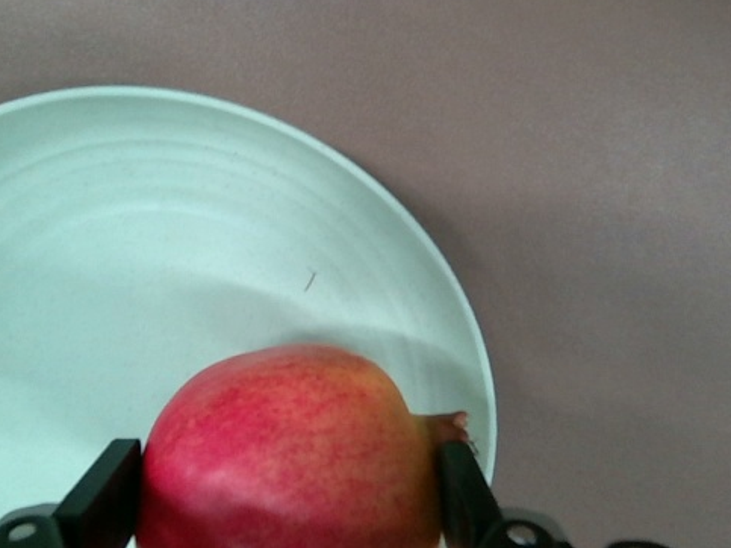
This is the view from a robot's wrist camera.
If I'm looking through this camera, how far away is the red pomegranate at pixel (292, 482)? Round it. Write numbers in words.
five inches
The red pomegranate at pixel (292, 482) from point (342, 230), distance? Round it. Write numbers in words.
four inches
If I'm looking through this camera, how far away is point (429, 215)? Round it. Write numbers in words.
eight inches
